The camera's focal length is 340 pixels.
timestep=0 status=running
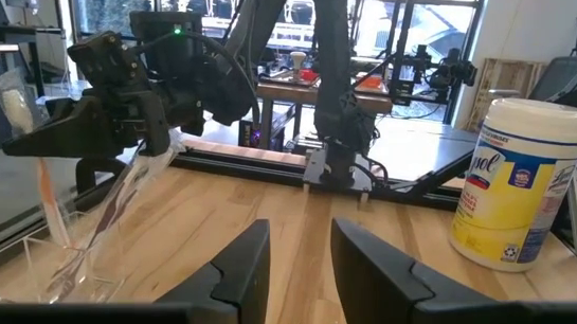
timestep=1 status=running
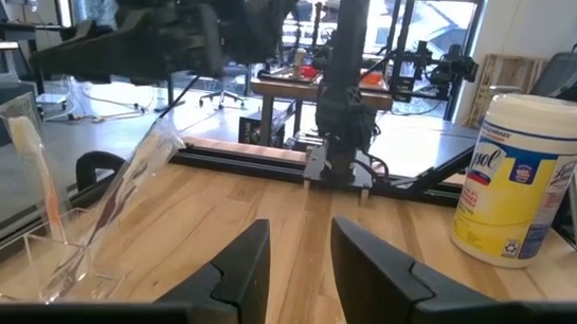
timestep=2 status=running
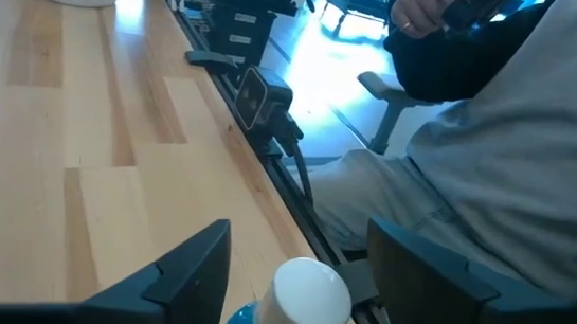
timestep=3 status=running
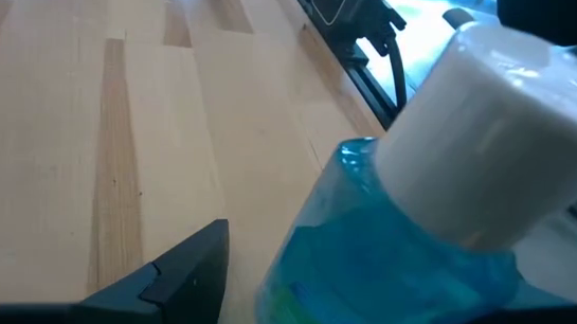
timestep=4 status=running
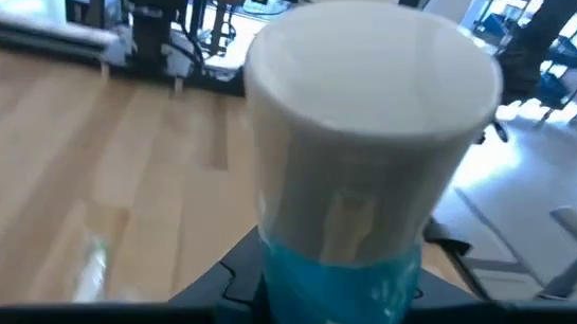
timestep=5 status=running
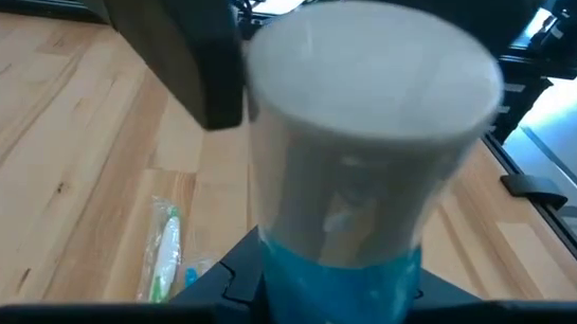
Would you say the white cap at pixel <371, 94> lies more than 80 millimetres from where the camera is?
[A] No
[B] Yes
A
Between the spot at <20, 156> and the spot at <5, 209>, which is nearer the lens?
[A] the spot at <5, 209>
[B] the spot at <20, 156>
A
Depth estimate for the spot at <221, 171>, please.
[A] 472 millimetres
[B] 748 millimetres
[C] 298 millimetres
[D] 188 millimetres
C
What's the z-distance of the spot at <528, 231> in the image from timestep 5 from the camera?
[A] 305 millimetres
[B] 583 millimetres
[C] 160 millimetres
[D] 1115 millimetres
A
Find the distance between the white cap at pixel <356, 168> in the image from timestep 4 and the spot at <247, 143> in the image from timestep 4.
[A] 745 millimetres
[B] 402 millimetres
B
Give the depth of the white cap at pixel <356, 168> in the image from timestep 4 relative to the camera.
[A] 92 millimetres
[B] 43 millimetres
B
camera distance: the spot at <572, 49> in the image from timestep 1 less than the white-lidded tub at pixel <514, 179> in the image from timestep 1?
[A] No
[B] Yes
A
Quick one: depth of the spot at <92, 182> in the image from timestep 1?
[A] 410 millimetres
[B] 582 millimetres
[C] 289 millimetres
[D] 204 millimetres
B
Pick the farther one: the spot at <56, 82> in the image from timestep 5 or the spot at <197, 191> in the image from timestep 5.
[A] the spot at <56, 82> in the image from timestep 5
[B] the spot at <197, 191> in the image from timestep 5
A
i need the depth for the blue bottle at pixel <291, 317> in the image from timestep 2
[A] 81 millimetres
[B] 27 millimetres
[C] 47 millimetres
A
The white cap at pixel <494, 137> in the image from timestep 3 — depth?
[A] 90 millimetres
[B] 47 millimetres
B
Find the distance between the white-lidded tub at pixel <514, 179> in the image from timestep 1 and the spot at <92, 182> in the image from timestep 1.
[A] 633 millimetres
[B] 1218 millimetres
A
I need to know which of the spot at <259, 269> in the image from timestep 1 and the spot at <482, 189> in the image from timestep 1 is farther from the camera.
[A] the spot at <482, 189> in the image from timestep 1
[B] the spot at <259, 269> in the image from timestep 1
A
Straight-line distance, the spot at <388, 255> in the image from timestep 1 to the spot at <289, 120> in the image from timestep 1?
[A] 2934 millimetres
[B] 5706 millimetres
A
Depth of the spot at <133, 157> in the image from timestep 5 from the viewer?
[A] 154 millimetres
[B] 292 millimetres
B
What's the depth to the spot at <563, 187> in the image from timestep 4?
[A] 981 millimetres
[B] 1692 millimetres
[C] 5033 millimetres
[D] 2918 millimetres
D
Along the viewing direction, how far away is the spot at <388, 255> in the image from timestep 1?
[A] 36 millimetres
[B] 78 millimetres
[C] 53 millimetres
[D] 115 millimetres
B
